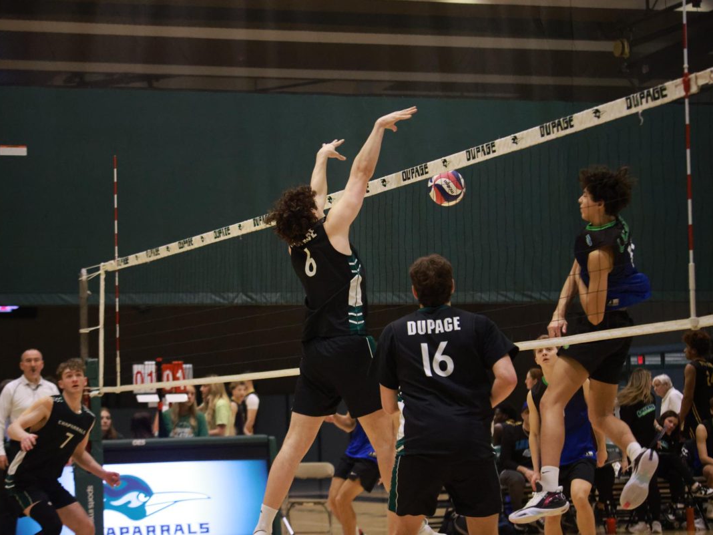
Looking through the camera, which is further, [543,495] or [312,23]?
[312,23]

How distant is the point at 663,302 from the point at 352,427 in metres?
9.00

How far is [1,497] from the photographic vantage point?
56.0 ft

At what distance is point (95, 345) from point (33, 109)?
6975 millimetres

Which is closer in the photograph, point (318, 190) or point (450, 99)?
point (318, 190)

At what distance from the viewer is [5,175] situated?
85.8 ft

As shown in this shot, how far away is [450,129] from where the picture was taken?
2780 cm

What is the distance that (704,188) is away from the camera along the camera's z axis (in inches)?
1109

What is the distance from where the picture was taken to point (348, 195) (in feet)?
32.8

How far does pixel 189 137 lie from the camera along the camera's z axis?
2712 centimetres

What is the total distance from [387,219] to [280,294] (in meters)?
2.15

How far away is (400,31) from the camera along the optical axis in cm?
2790

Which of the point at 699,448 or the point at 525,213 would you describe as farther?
the point at 525,213

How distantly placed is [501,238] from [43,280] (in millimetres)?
6415

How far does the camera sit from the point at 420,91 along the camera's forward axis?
2795 cm

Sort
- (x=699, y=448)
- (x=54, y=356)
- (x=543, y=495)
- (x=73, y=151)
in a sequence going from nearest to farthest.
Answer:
(x=543, y=495) → (x=699, y=448) → (x=73, y=151) → (x=54, y=356)

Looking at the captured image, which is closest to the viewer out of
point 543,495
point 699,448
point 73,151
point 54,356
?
point 543,495

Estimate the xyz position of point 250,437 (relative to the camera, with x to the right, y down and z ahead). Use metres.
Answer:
(-1.02, 1.63, 17.98)

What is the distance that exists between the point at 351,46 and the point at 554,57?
3001 mm

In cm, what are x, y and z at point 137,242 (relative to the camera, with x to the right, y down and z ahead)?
(-310, -36, 2646)

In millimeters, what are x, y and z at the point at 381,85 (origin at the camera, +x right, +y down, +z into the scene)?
(374, -2716, 28020)

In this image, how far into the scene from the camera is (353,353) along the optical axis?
9.92 metres

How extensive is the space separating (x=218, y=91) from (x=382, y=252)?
11.4ft
